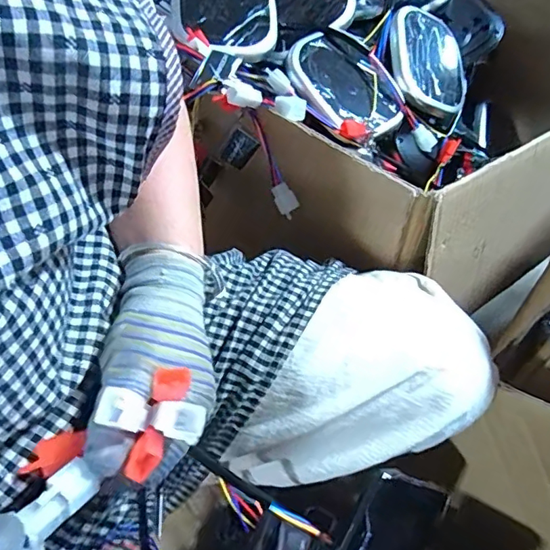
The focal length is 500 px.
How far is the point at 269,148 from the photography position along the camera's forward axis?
1.626 feet

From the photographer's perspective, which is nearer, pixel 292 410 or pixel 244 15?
pixel 292 410

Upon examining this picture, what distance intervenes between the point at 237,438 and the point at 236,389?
5.0 cm

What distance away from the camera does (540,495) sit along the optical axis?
0.437 meters

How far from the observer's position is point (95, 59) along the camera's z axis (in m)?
0.198

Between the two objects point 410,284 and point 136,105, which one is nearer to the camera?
point 136,105

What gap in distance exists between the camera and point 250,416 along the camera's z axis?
411 mm

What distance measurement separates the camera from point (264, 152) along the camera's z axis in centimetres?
51.3

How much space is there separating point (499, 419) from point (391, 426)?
0.336 feet

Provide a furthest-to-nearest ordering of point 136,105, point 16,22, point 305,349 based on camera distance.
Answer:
point 305,349
point 136,105
point 16,22

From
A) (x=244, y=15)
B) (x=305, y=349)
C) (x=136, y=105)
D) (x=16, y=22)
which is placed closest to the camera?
(x=16, y=22)

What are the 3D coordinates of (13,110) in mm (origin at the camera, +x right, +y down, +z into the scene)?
(-106, -67, 204)

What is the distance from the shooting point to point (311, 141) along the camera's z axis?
18.00 inches

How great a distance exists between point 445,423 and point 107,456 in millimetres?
249

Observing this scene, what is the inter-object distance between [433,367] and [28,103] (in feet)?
1.029

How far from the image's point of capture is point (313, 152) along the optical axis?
462 millimetres

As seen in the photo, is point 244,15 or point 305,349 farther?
point 244,15

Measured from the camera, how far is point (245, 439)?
41.9 centimetres

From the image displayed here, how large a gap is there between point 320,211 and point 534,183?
0.209m

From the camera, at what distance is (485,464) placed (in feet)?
1.533

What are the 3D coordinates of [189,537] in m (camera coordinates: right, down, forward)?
(-0.080, 0.248, 0.497)

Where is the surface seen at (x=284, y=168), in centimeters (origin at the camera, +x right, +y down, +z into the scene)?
(1.0, -10.7, 49.9)

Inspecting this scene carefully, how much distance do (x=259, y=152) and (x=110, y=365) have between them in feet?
1.016
